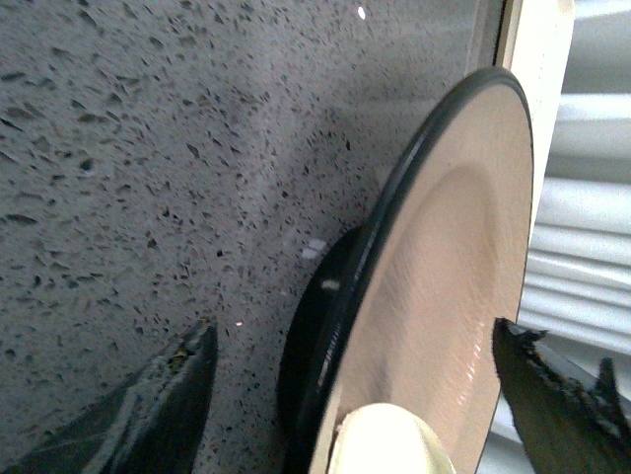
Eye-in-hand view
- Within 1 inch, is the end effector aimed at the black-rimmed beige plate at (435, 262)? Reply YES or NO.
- NO
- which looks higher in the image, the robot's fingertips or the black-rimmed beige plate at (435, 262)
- The black-rimmed beige plate at (435, 262) is higher in the image.
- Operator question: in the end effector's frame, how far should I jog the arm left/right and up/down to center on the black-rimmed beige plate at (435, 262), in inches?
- The gripper should go 1.9 inches to the right and 1.2 inches down.
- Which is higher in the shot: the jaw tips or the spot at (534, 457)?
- In the shot, the jaw tips appear higher than the spot at (534, 457).
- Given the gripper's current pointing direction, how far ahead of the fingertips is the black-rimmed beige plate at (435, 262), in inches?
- I'd say 3.2 inches.
